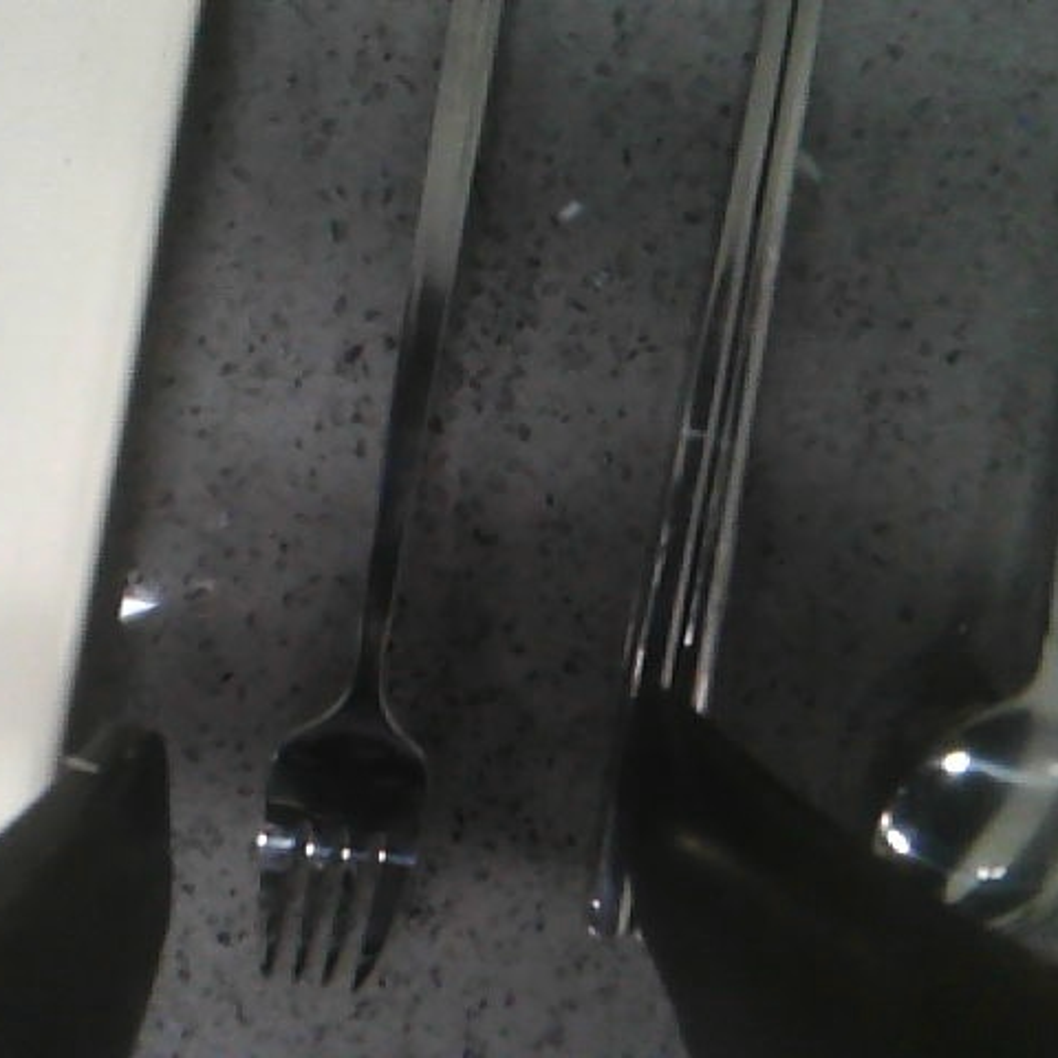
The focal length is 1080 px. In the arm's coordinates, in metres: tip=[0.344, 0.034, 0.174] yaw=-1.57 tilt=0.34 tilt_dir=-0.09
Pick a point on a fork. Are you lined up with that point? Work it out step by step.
Fork: at (344, 794)
Spot straight below the gripper: (398, 697)
Offset right in the picture ~ -0.009 m
Offset up in the picture ~ -0.015 m
Picture right, in the arm's axes = (cos(yaw), sin(yaw)) = (cos(-1.57), sin(-1.57)) = (0.001, -1.000)
Picture up, in the arm's axes = (-sin(yaw), cos(yaw)) = (1.000, 0.001)
Move = offset right * picture right + offset up * picture up = -0.009 * (0.001, -1.000) + (-0.015) * (1.000, 0.001) = (-0.015, 0.009) m
Target = tip + move = (0.344, 0.034) + (-0.015, 0.009) = (0.329, 0.043) m
Distance to move = sqrt((-0.015)**2 + 0.009**2) = 0.017 m
Lined up (within 0.02 m)? 0.017 < 0.02, so yes
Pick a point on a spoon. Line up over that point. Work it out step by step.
Spoon: at (992, 821)
Spot straight below the gripper: (398, 697)
Offset right in the picture ~ 0.097 m
Offset up in the picture ~ -0.023 m
Picture right, in the arm's axes = (cos(yaw), sin(yaw)) = (cos(-1.57), sin(-1.57)) = (0.001, -1.000)
Picture up, in the arm's axes = (-sin(yaw), cos(yaw)) = (1.000, 0.001)
Move = offset right * picture right + offset up * picture up = 0.097 * (0.001, -1.000) + (-0.023) * (1.000, 0.001) = (-0.023, -0.097) m
Target = tip + move = (0.344, 0.034) + (-0.023, -0.097) = (0.321, -0.063) m
Distance to move = sqrt((-0.023)**2 + (-0.097)**2) = 0.100 m
Lined up before the move (within 0.02 m)? 0.100 >= 0.02, so no
